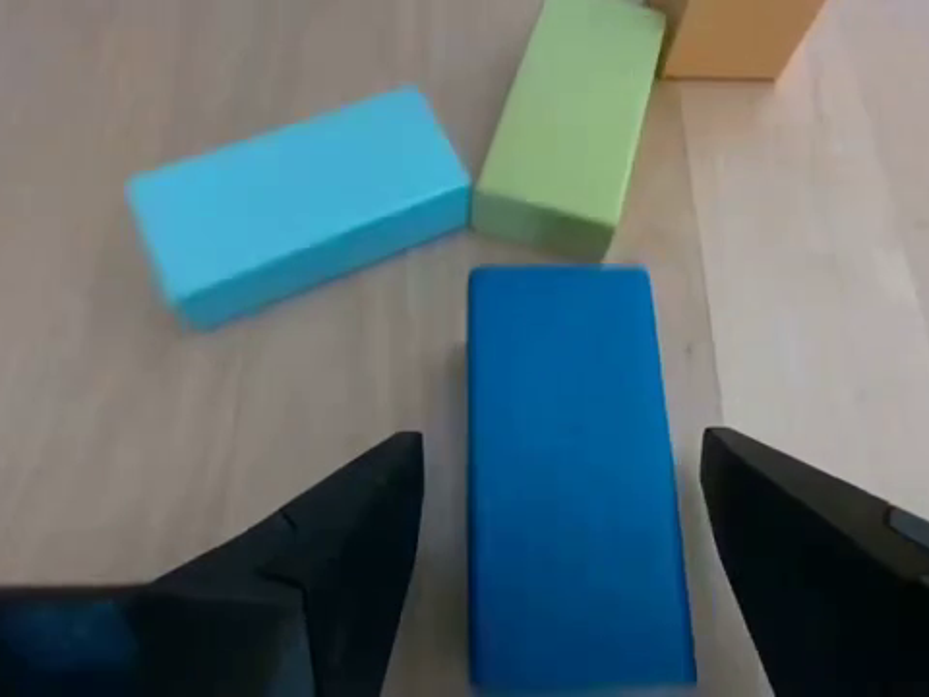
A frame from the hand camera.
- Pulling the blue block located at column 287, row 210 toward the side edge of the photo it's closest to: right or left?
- left
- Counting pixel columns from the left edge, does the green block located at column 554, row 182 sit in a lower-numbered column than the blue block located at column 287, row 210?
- no
